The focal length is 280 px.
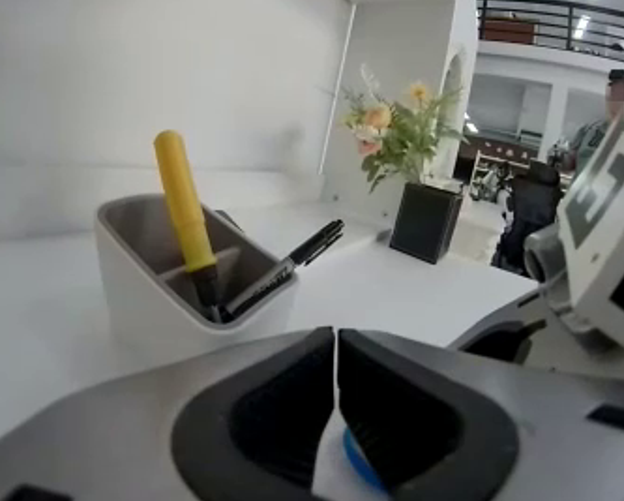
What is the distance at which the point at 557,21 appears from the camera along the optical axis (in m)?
2.37

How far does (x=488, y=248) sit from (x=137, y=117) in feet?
3.62

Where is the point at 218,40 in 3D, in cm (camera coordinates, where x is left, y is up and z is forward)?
(15.1, 31.1, 34.6)

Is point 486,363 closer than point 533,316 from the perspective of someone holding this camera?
Yes

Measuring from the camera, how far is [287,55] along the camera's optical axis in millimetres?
455

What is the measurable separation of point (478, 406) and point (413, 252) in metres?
0.44

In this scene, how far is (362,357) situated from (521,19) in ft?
17.23

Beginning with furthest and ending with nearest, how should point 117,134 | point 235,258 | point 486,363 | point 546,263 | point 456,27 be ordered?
point 456,27
point 117,134
point 235,258
point 546,263
point 486,363

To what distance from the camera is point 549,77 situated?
8.622 feet

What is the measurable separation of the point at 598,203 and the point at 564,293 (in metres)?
0.04

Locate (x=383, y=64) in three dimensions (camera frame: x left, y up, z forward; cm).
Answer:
(-15.2, 39.6, 50.9)

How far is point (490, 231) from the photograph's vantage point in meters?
0.93

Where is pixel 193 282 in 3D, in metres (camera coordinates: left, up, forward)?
(0.072, -0.021, 0.171)

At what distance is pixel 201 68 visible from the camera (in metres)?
0.35

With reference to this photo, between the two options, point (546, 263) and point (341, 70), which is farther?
point (341, 70)

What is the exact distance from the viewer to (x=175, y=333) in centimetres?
14.5

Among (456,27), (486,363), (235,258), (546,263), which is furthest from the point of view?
(456,27)

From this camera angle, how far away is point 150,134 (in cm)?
34.3

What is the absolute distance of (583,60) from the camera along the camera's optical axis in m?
2.26

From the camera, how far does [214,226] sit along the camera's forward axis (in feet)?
0.75

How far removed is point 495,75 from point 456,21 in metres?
4.08

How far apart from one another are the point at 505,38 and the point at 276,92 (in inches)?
187.22
